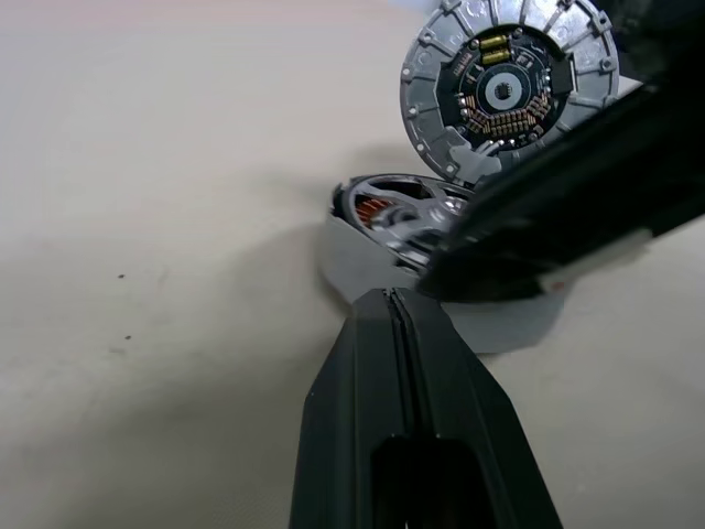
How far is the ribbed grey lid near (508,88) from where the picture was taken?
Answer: From the viewpoint of this photo, the ribbed grey lid near (508,88) is 0.159 m away.
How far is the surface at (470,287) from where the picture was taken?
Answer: From the viewpoint of this photo, the surface at (470,287) is 0.120 m away.
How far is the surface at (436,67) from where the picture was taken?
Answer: From the viewpoint of this photo, the surface at (436,67) is 0.159 m away.
